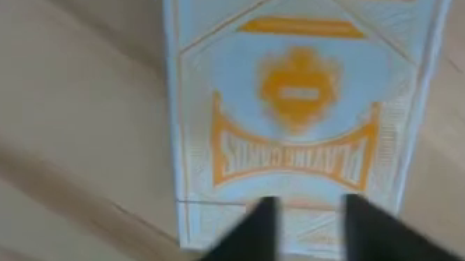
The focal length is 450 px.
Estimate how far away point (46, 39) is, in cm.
13.0
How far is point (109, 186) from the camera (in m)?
0.16
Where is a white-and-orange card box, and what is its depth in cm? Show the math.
Pixel: (303, 20)
Edge pixels: (169, 90), (422, 107)
Apparent span = √((422 - 169)² + (107 - 90)²) = 254 px
True span ≈ 6.4 cm
Depth = focal length · true span / apparent span = 450 · 6.4 / 254 = 11.3 cm
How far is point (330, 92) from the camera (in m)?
0.11
